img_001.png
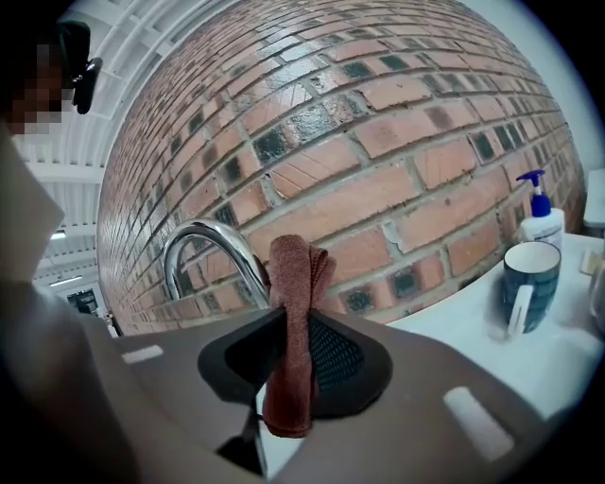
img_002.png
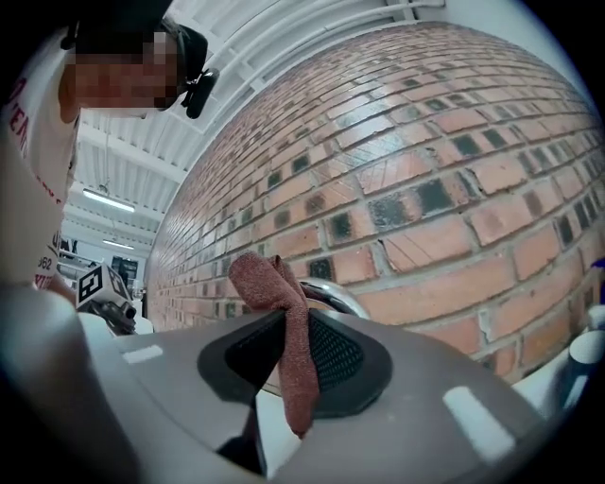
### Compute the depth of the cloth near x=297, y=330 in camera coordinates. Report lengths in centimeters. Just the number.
10.1

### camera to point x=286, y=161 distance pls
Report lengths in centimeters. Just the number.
33.4

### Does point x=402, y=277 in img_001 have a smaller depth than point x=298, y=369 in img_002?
nope

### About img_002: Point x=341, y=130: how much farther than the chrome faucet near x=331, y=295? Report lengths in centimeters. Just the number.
14.5

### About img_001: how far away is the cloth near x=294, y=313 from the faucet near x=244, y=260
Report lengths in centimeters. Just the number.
6.1

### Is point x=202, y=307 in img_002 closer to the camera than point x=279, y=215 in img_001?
nope

